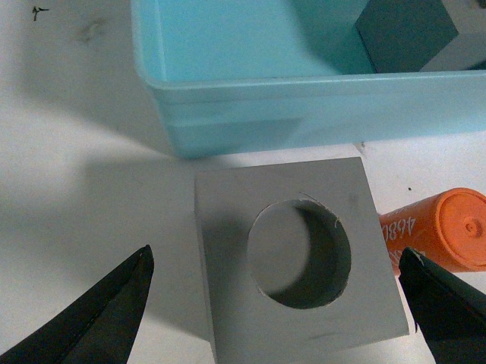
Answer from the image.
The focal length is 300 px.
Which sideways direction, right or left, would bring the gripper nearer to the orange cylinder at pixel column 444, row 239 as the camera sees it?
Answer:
right
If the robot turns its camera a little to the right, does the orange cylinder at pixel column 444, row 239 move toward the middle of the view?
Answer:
yes
